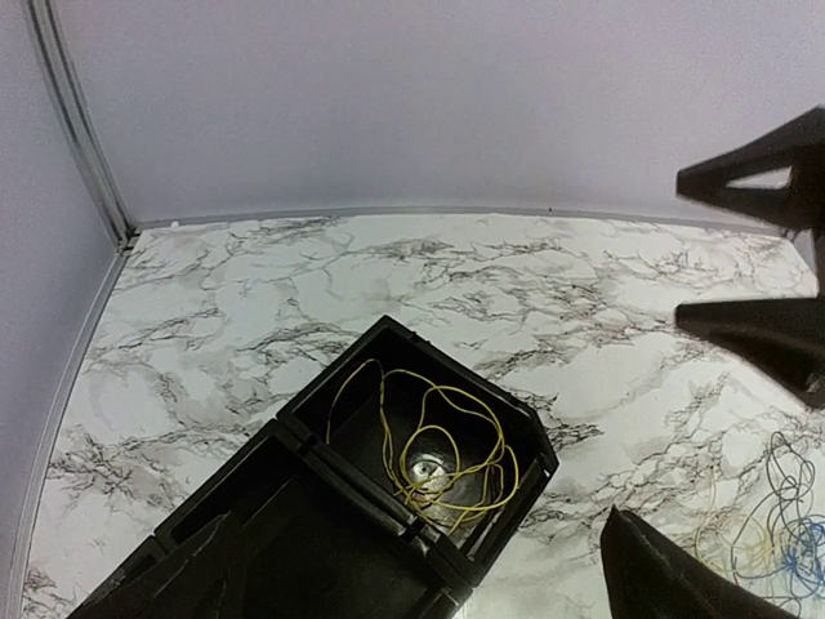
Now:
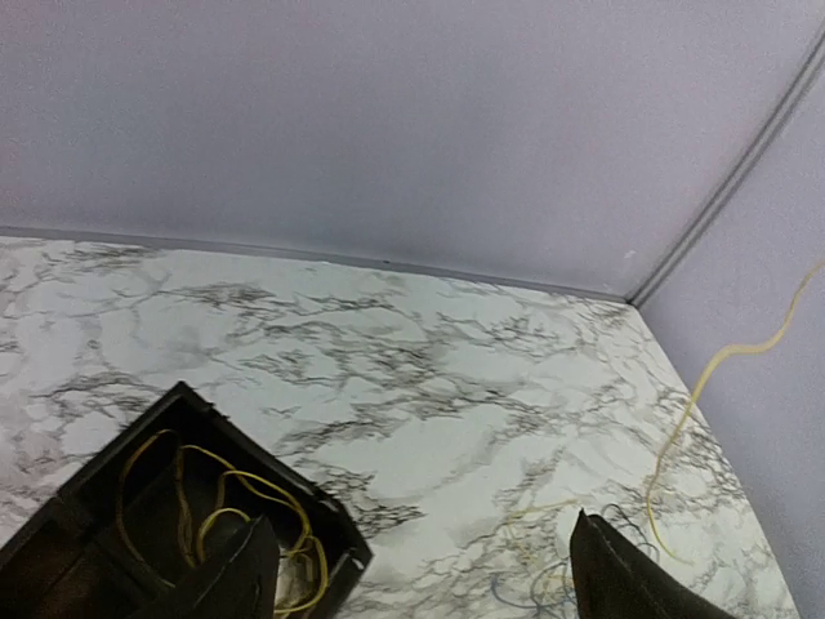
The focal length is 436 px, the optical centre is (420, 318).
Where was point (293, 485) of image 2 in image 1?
[491, 396]
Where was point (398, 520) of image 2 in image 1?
[579, 437]
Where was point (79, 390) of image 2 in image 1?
[282, 340]
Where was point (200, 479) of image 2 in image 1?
[398, 407]
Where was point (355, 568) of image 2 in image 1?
[543, 474]
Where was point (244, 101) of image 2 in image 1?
[399, 77]
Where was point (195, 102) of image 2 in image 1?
[354, 84]
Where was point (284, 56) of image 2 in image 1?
[427, 33]
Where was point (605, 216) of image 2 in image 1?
hidden
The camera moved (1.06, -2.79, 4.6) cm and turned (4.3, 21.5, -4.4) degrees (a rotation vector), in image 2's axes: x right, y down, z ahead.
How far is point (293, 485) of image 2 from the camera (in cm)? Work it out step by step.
In image 1: (491, 396)
Lens distortion: too large to triangulate
Estimated depth ≈ 25.4 cm
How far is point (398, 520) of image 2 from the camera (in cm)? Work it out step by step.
In image 1: (579, 437)
Lens distortion: too large to triangulate
Estimated depth ≈ 34.1 cm
